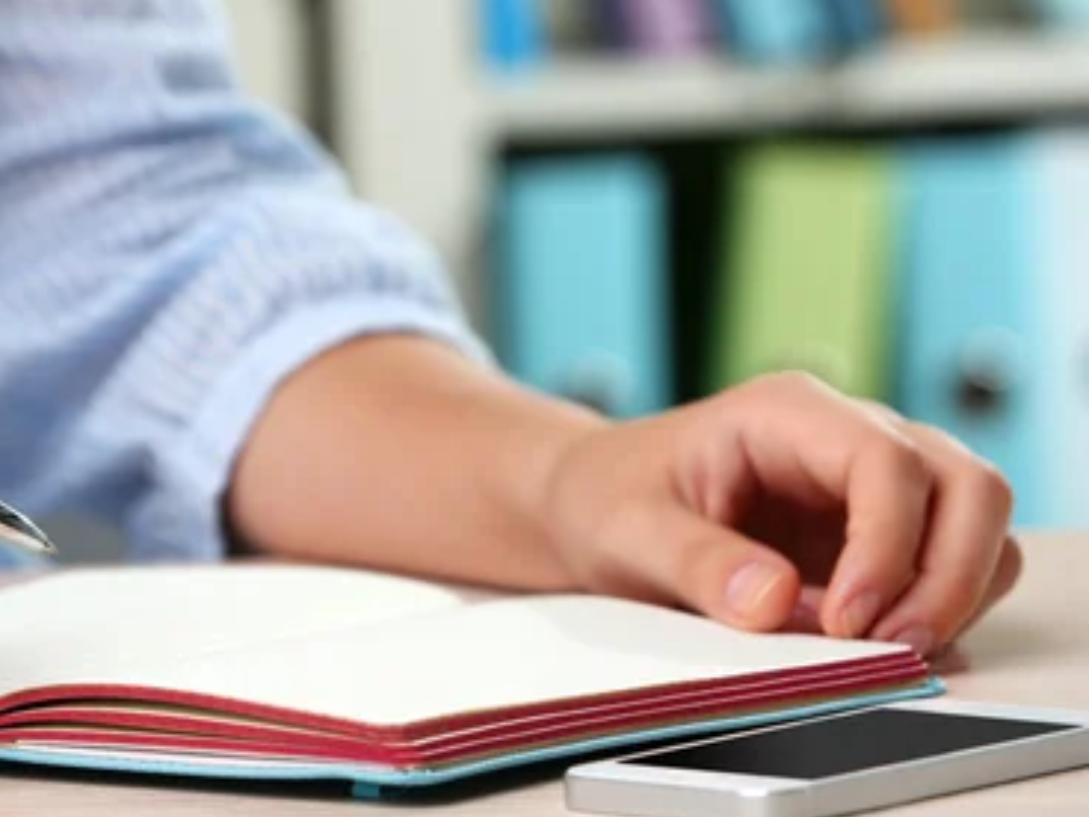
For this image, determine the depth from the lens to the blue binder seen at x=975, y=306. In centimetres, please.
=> In camera coordinates, the blue binder seen at x=975, y=306 has a depth of 188.1 cm.
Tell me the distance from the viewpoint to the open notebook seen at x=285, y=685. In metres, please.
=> In this image, the depth of the open notebook seen at x=285, y=685 is roughly 0.836 m.
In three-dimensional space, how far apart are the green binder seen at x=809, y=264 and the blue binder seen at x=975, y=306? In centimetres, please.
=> The real-world distance between the green binder seen at x=809, y=264 and the blue binder seen at x=975, y=306 is approximately 7.7 cm.
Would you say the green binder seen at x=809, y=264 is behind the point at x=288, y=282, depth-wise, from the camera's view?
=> Yes
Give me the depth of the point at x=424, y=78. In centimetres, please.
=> The estimated depth of the point at x=424, y=78 from the camera is 191.7 cm.
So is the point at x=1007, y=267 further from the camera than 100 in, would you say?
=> No
